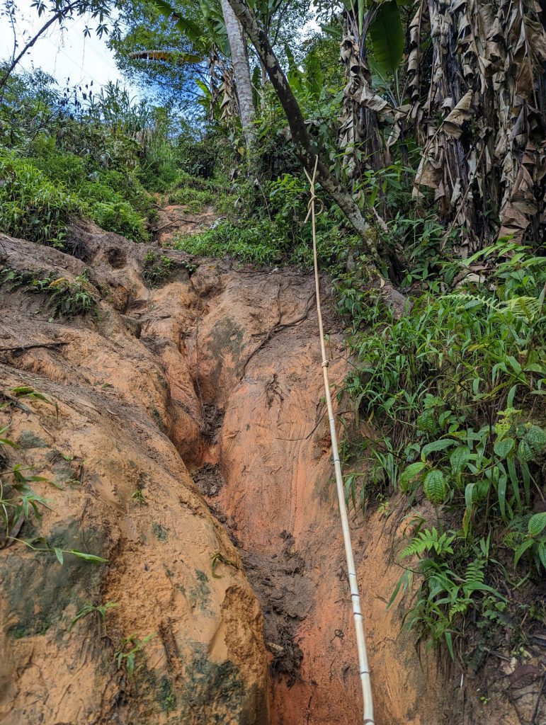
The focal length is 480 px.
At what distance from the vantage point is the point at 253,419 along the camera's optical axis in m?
4.64

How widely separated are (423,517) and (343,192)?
10.4ft

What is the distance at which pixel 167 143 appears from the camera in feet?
38.1

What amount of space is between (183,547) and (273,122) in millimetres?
5937

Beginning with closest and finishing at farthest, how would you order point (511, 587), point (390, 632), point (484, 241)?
point (511, 587) → point (390, 632) → point (484, 241)

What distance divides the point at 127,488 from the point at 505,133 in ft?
13.8

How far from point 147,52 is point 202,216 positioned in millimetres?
8240

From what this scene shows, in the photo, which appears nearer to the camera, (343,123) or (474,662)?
(474,662)

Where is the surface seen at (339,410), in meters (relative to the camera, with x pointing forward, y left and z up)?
(3.98, -0.55, -0.40)

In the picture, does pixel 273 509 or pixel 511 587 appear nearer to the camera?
pixel 511 587

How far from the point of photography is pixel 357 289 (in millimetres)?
4941

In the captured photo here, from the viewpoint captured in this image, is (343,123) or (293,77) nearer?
(343,123)

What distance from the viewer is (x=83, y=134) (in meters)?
8.77

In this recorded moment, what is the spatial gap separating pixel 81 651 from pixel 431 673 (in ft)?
5.61

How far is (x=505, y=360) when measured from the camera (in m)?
2.83

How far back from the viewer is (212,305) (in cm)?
619

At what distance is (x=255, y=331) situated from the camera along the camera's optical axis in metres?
5.47

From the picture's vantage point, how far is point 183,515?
2891 millimetres

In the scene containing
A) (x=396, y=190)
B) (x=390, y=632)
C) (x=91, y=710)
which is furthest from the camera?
(x=396, y=190)

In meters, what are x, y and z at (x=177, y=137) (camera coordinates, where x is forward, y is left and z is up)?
(11.82, 2.36, 5.56)

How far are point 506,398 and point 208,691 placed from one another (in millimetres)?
2207

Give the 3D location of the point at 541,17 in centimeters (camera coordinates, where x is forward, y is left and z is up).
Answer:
(393, -221, 284)

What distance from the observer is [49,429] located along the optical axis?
8.91 ft
